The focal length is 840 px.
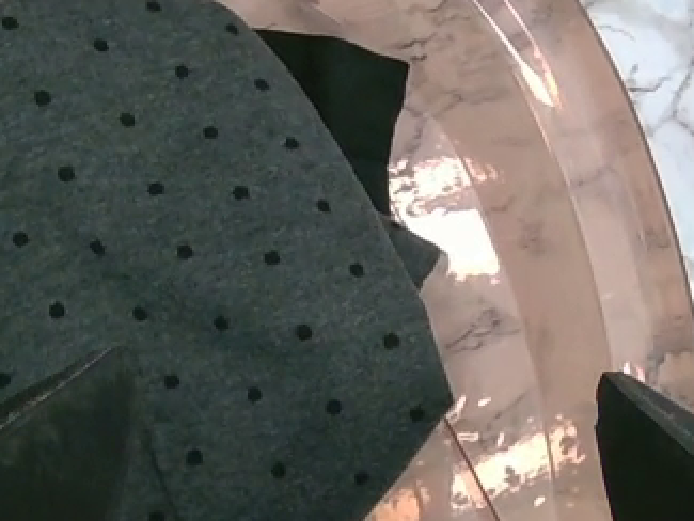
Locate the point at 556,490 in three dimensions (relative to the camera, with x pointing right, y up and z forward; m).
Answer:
(0.087, -0.095, 0.339)

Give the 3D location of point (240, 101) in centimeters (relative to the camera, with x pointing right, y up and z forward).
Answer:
(-3.0, 4.5, 24.2)

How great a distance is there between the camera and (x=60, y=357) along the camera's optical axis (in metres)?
0.225

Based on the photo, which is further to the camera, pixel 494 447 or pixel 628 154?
pixel 494 447

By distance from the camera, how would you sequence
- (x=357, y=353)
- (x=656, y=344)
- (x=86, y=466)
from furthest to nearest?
1. (x=656, y=344)
2. (x=357, y=353)
3. (x=86, y=466)

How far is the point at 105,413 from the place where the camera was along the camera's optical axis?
0.461ft

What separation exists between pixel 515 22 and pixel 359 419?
0.126 m

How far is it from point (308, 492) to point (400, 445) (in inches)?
1.07

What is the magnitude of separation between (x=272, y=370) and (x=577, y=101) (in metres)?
0.121

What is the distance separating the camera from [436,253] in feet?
0.925

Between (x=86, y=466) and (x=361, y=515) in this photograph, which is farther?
(x=361, y=515)

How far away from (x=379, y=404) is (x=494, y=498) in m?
0.138

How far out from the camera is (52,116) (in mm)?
224

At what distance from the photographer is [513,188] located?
355 millimetres

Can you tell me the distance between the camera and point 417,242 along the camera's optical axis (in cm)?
28.0

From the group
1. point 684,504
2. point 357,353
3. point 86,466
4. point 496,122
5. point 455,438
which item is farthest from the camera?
point 496,122

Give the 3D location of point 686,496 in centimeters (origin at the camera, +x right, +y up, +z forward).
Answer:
(4.2, -2.9, 10.0)

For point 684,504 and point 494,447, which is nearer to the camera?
point 684,504

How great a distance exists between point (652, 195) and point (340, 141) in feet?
0.333

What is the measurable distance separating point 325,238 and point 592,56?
9.6cm

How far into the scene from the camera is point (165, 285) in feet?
0.726

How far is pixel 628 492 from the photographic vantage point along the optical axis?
0.414 ft

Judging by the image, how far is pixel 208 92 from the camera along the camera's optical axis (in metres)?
0.242
